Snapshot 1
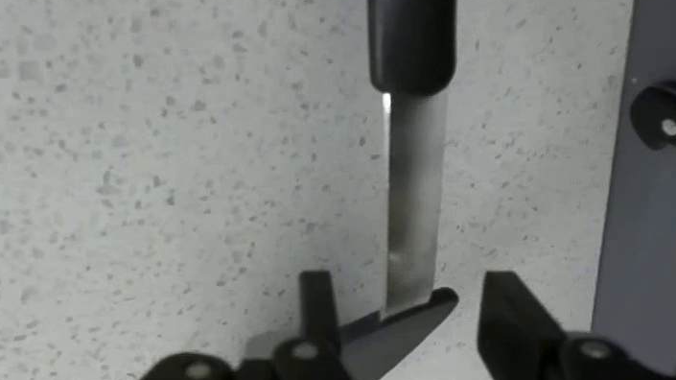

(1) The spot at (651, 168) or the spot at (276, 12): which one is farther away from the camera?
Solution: spot at (651, 168)
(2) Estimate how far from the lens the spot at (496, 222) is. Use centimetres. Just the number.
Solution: 31.8
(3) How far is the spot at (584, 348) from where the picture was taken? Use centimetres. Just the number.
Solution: 12.9
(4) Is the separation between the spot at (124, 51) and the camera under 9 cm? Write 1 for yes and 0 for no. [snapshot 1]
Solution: 0
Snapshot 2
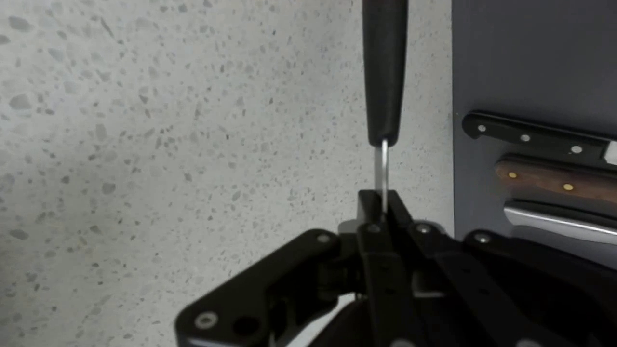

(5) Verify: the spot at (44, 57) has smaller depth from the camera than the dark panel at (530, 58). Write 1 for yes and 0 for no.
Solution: 1
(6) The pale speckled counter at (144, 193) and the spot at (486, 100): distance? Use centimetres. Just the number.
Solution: 30.1
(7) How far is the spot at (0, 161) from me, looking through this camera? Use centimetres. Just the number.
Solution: 10.4
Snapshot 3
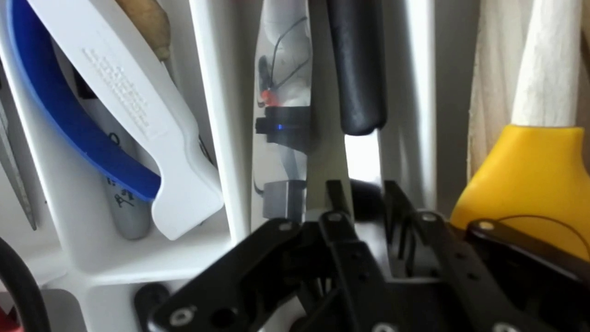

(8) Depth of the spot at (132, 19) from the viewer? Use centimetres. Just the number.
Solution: 16.2
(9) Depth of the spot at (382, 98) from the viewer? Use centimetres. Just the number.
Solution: 14.2
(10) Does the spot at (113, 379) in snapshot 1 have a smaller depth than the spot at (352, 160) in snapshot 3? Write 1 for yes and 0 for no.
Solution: 0
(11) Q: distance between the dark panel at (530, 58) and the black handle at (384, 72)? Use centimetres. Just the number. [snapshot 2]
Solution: 21.1
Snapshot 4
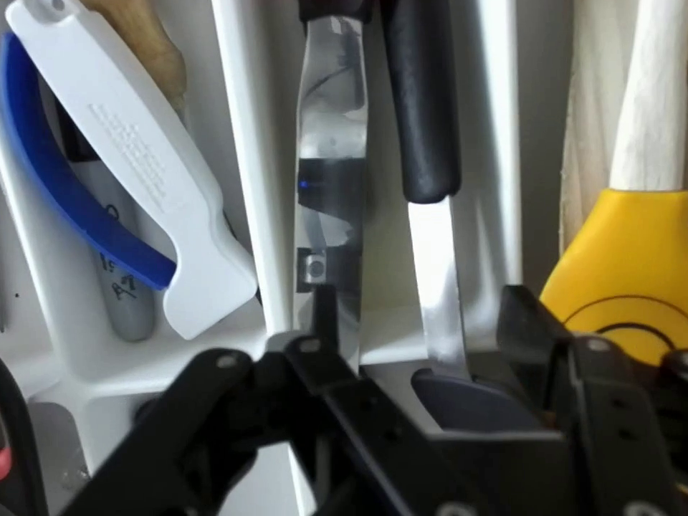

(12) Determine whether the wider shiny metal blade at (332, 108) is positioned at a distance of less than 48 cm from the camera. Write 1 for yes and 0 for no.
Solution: 1
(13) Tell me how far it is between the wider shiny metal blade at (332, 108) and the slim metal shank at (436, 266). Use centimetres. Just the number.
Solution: 7.3
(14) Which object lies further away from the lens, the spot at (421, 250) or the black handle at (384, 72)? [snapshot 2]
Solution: black handle at (384, 72)
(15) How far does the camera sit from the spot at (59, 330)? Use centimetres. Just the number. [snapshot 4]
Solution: 21.8
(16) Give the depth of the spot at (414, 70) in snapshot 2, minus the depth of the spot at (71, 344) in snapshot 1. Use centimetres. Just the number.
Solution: 6.3
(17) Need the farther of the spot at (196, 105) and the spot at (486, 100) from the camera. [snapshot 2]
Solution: spot at (486, 100)
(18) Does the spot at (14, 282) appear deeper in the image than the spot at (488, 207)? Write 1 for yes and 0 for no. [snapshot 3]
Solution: 1
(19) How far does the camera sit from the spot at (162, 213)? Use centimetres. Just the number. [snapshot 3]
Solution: 19.0
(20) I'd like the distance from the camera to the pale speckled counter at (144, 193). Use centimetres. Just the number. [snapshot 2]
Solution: 14.0
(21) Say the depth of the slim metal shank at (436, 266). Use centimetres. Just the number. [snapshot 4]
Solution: 20.6
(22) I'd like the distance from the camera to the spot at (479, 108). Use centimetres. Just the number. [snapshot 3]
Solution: 14.6
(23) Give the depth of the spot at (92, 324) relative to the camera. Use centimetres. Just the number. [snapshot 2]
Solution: 13.9
